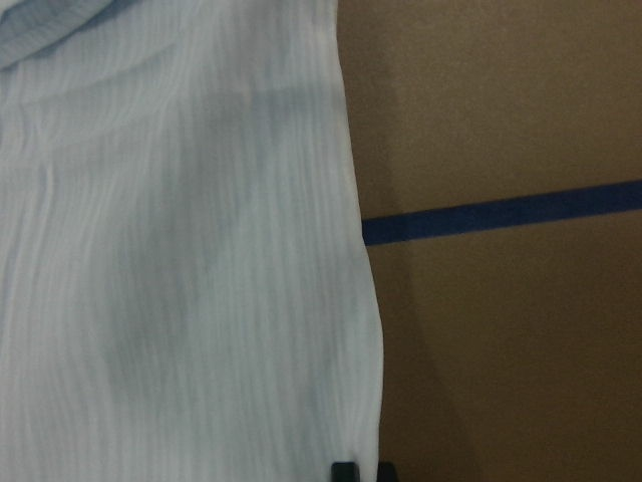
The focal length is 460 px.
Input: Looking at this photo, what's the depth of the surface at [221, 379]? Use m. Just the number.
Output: 0.166
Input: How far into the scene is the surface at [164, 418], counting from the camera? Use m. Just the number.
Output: 0.168
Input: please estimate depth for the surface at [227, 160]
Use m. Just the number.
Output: 0.170
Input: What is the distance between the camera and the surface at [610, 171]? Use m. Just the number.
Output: 0.158
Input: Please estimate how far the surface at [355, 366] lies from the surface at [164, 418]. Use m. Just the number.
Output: 0.073
